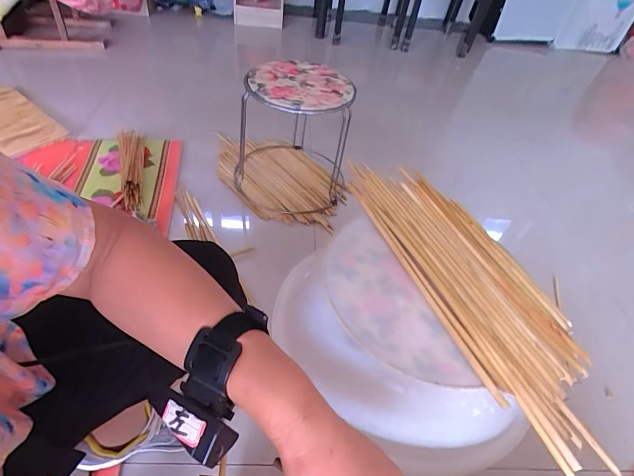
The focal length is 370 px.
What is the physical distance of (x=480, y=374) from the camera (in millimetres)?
482

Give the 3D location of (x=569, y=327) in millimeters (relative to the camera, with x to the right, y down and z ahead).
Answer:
(357, 128, 540)

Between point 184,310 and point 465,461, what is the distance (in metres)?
0.497

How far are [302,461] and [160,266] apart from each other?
0.572ft

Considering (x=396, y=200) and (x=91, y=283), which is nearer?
(x=91, y=283)

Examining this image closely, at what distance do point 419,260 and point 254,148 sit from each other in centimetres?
92.0

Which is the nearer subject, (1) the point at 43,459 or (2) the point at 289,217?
(1) the point at 43,459

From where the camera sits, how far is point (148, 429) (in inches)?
22.63

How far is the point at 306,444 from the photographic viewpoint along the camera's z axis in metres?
0.223

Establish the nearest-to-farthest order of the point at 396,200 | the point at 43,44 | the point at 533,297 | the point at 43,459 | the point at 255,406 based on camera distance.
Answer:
the point at 255,406 < the point at 43,459 < the point at 533,297 < the point at 396,200 < the point at 43,44

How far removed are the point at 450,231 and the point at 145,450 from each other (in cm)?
65.8

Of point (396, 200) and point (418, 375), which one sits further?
point (396, 200)

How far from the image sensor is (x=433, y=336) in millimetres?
518

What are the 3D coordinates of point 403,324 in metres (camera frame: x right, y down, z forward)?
(0.121, 0.123, 0.524)

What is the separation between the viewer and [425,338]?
1.684ft

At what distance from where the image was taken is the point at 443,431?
498 mm

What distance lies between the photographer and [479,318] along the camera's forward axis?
0.538m

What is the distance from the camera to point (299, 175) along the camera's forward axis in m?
1.248

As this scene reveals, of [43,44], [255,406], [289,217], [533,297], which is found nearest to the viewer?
[255,406]

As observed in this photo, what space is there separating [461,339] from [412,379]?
3.95 inches

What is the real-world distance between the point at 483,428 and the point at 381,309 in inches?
8.44

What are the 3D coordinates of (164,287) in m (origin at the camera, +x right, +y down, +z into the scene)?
(-0.116, 0.038, 0.276)

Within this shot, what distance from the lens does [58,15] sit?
1512mm
